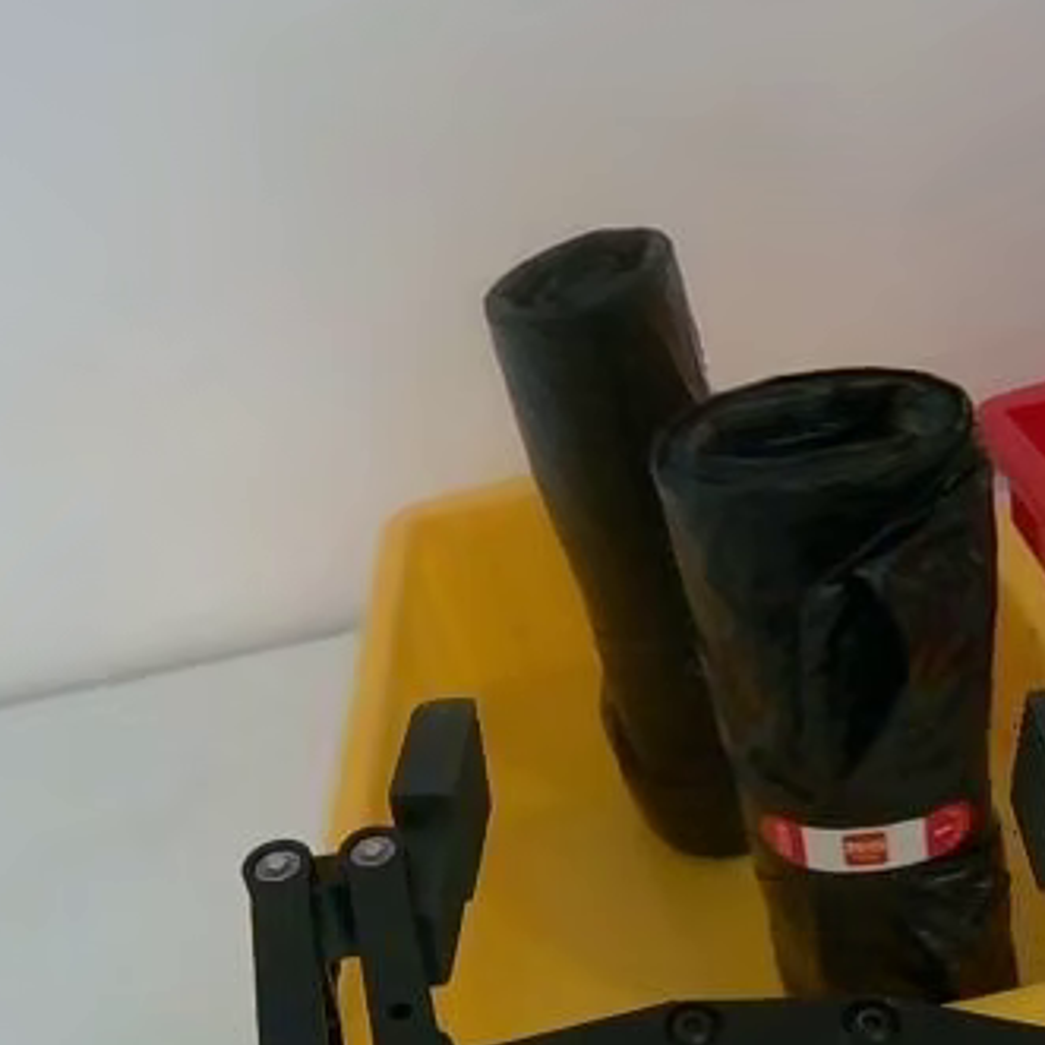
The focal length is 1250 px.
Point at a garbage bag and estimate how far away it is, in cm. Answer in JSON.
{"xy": [828, 494], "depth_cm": 17.6}
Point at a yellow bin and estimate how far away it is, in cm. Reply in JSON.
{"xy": [591, 920], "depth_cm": 35.5}
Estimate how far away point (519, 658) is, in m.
0.449
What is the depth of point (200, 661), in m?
0.524
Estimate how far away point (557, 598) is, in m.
0.440
